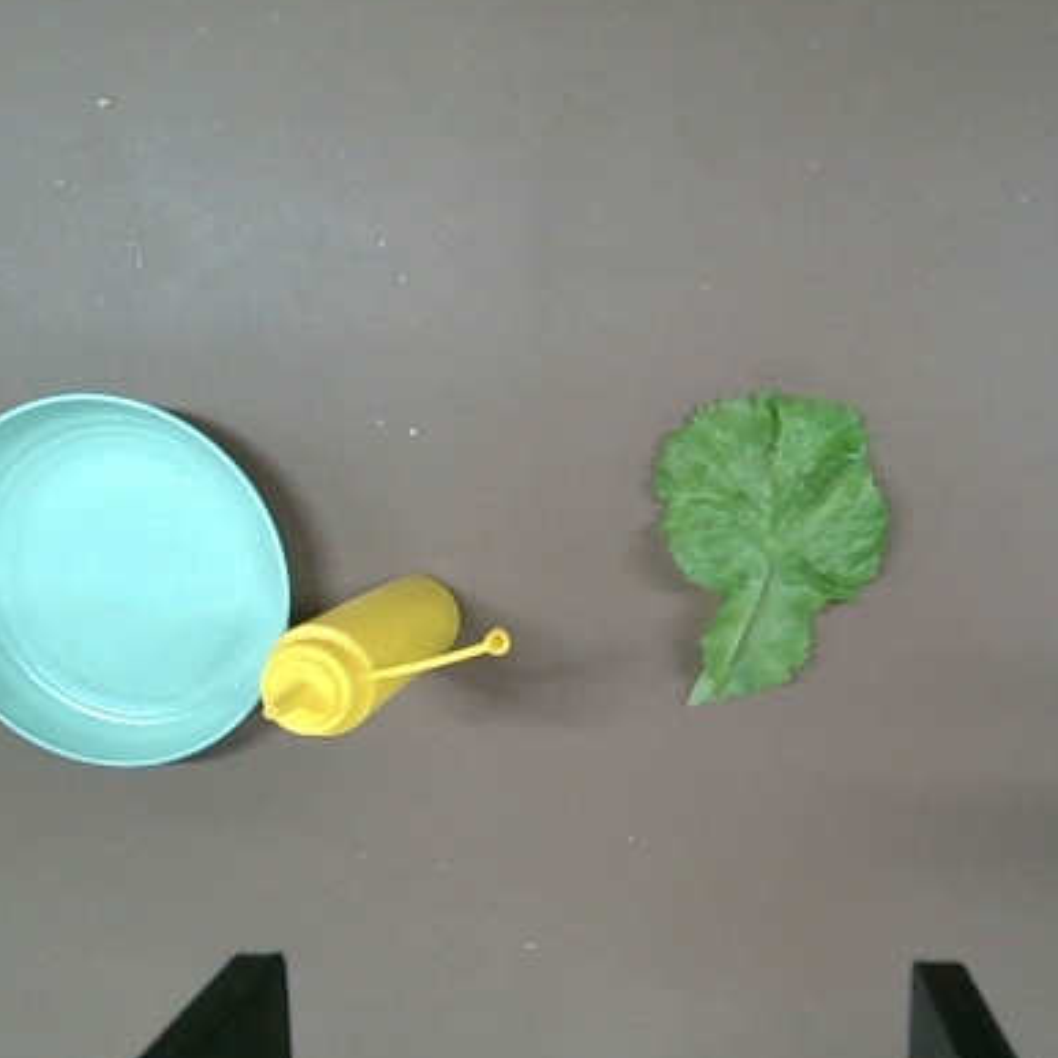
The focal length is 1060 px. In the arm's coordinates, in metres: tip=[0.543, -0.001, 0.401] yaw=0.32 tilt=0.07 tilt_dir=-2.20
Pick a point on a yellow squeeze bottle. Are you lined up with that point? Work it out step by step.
Yellow squeeze bottle: at (340, 662)
Going straight down, the gripper lands at: (696, 593)
Error right in the image ≈ -0.139 m
Error up in the image ≈ -0.006 m
Image right, in the arm's axes = (cos(yaw), sin(yaw)) = (cos(0.32), sin(0.32)) = (0.949, 0.315)
Image up, in the arm's axes = (-sin(yaw), cos(yaw)) = (-0.315, 0.949)
Move = error right × image right + error up × image up = -0.139 × (0.949, 0.315) + (-0.006) × (-0.315, 0.949) = (-0.130, -0.049) m
Goal = tip + move = (0.543, -0.001) + (-0.130, -0.049) = (0.413, -0.050) m
Distance to move = √((-0.130)² + (-0.049)²) = 0.139 m
Lined up (within 0.02 m)? 0.139 ≥ 0.02, so no
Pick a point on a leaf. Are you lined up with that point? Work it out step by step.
Leaf: at (772, 520)
Going straight down, the gripper lands at: (696, 593)
Error right in the image ≈ 0.039 m
Error up in the image ≈ 0.040 m
Image right, in the arm's axes = (cos(yaw), sin(yaw)) = (cos(0.32), sin(0.32)) = (0.949, 0.315)
Image up, in the arm's axes = (-sin(yaw), cos(yaw)) = (-0.315, 0.949)
Move = error right × image right + error up × image up = 0.039 × (0.949, 0.315) + 0.040 × (-0.315, 0.949) = (0.024, 0.050) m
Goal = tip + move = (0.543, -0.001) + (0.024, 0.050) = (0.567, 0.049) m
Distance to move = √(0.024² + 0.050²) = 0.055 m
Lined up (within 0.02 m)? 0.055 ≥ 0.02, so no
